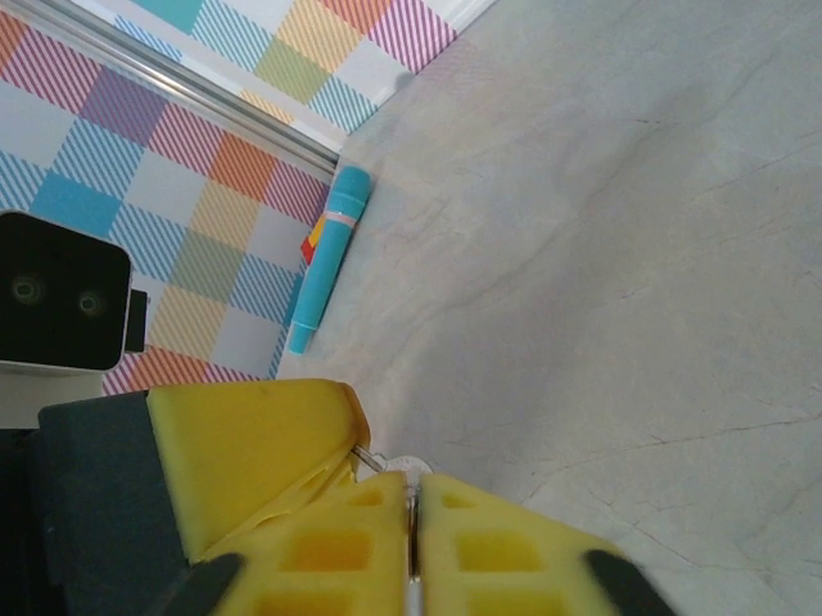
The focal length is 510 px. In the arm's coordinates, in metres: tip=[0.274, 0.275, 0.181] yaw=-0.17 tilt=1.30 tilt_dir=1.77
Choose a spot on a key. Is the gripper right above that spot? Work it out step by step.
Key: at (412, 511)
Where the gripper would land: (802, 591)
Offset right in the picture: about 0.009 m (measured in the arm's xy plane; from this camera angle, the point appears left of the landing spot)
Offset up in the picture: about -0.005 m (measured in the arm's xy plane; from this camera angle, the point appears above the landing spot)
Picture right, in the arm's axes = (cos(yaw), sin(yaw)) = (cos(-0.17), sin(-0.17)) = (0.986, -0.169)
Picture up, in the arm's axes = (-sin(yaw), cos(yaw)) = (0.169, 0.986)
Move = offset right * picture right + offset up * picture up = 0.009 * (0.986, -0.169) + (-0.005) * (0.169, 0.986) = (0.008, -0.006) m
Goal = tip + move = (0.274, 0.275) + (0.008, -0.006) = (0.282, 0.269) m
Distance to move = sqrt(0.008^2 + (-0.006)^2) = 0.010 m
Lined up (within 0.02 m)? 0.010 < 0.02, so yes
